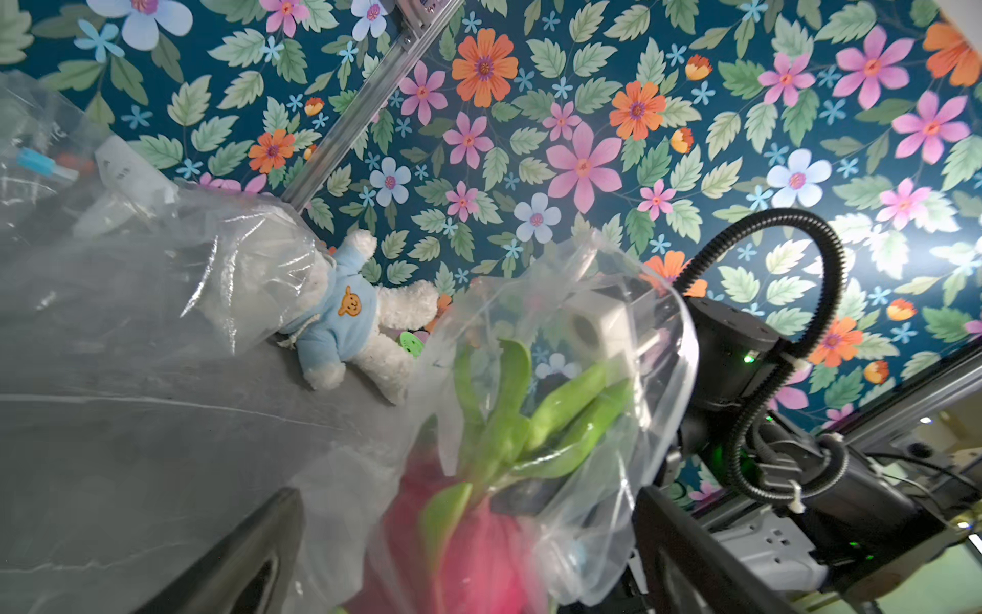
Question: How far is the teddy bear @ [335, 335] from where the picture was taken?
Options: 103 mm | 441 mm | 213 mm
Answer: 441 mm

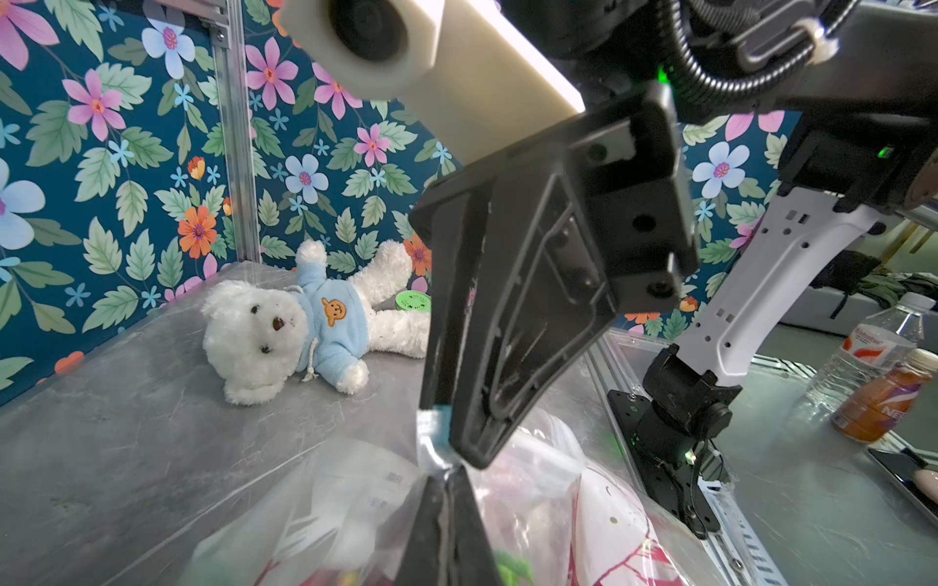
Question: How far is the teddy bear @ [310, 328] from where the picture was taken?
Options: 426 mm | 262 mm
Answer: 426 mm

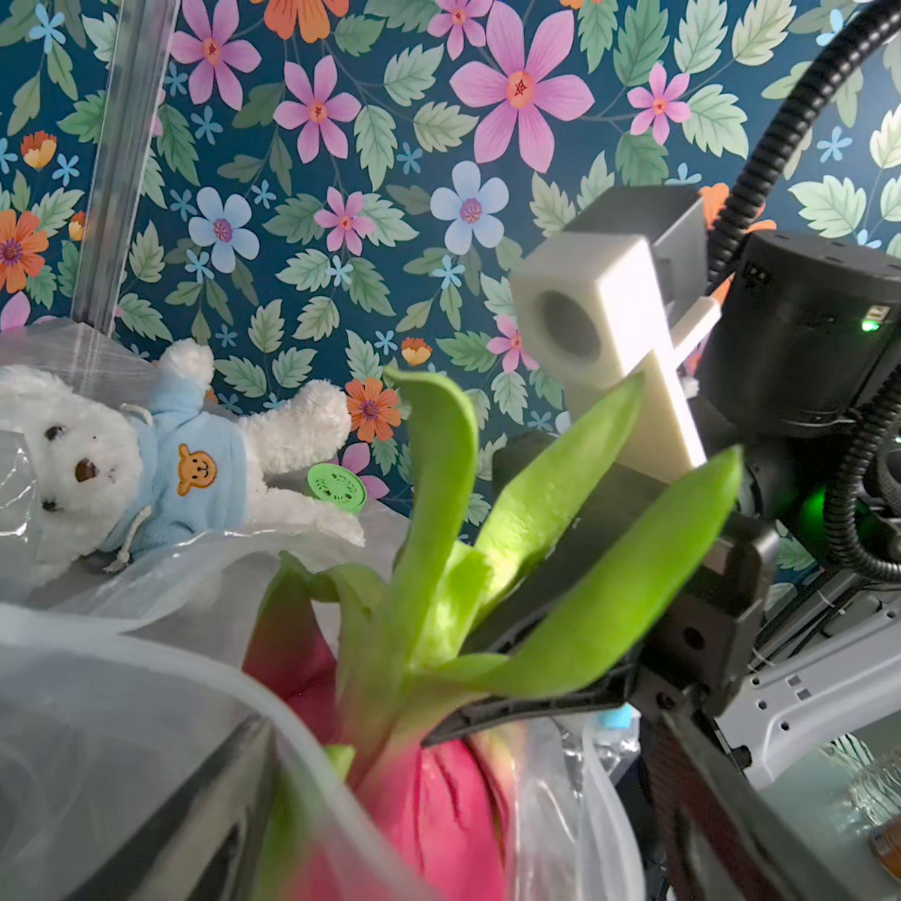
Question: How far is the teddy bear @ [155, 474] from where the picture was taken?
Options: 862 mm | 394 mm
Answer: 394 mm

